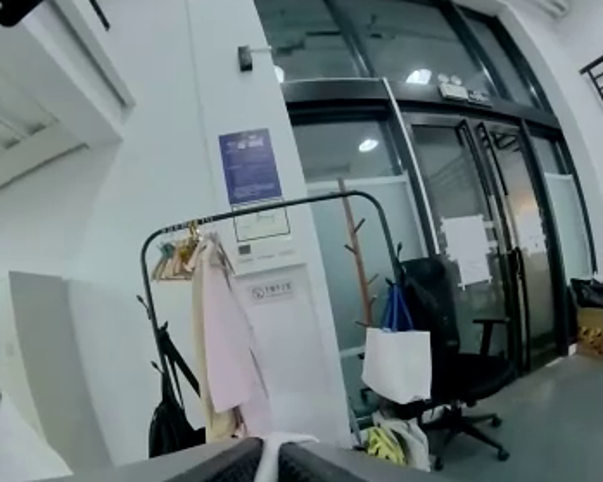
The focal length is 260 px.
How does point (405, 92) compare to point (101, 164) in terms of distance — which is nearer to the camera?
point (101, 164)

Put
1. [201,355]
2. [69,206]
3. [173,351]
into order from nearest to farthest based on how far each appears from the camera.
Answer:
1. [201,355]
2. [173,351]
3. [69,206]

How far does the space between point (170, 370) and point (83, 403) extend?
851mm

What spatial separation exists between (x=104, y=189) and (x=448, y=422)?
278.8 cm

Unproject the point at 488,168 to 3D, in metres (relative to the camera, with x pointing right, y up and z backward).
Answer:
(1.740, 0.747, -2.292)

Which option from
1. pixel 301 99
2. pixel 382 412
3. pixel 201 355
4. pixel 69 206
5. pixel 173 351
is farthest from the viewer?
pixel 301 99

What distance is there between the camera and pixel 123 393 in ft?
3.820

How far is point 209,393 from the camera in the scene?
2.250ft

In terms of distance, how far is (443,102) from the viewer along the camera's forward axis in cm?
227.0

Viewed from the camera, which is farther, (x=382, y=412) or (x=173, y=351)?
(x=382, y=412)

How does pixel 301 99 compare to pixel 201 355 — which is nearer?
pixel 201 355

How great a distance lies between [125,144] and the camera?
1.494 metres

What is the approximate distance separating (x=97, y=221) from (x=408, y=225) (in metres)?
2.202

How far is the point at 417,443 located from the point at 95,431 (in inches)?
71.79

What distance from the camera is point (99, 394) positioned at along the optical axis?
3.711ft

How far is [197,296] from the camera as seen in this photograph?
2.556 ft

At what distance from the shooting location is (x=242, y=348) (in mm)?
834

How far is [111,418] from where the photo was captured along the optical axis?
1.108 meters

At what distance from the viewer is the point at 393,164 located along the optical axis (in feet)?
7.271

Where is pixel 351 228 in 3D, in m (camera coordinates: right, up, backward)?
(0.270, 0.068, -1.443)

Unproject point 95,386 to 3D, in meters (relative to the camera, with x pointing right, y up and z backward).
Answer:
(-1.264, -0.835, -1.140)

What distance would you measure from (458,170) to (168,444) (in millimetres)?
2897

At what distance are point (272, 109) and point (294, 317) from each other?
51.14 inches
